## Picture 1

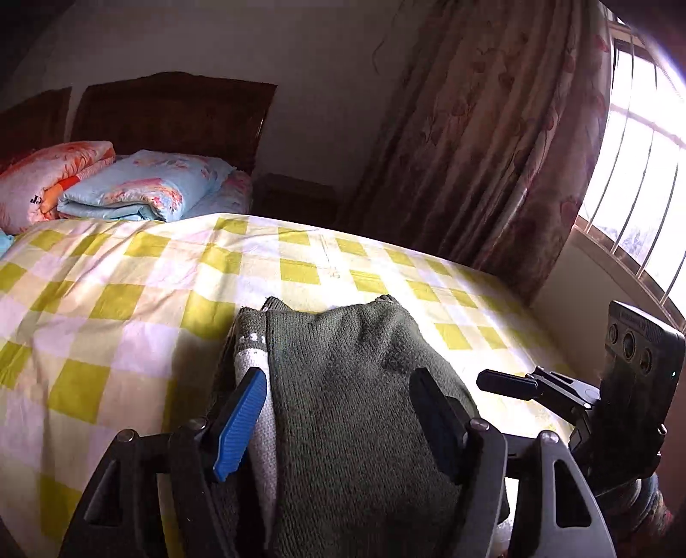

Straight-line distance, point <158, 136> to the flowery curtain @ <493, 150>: 176.5 centimeters.
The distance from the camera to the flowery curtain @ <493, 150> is 67.4 centimeters.
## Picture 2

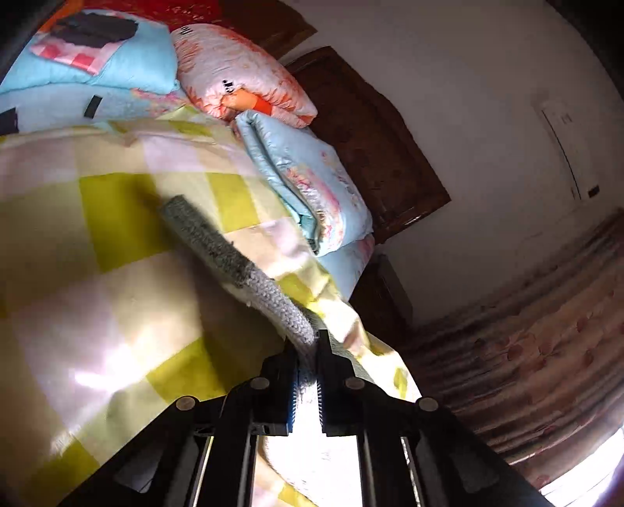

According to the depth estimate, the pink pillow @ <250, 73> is 55.0 centimeters from the camera.
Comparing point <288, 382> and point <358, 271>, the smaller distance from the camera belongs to point <288, 382>.
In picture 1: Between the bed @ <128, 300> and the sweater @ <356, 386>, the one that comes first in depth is the sweater.
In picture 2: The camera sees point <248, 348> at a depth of 14.8 centimeters.
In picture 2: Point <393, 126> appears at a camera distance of 127.5 centimeters.
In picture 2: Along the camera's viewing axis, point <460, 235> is 138.5 centimeters out.
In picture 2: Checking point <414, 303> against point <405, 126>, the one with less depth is point <405, 126>.
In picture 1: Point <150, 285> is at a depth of 25.3 centimeters.
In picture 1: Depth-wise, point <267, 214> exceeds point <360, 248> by 95.3 centimeters.
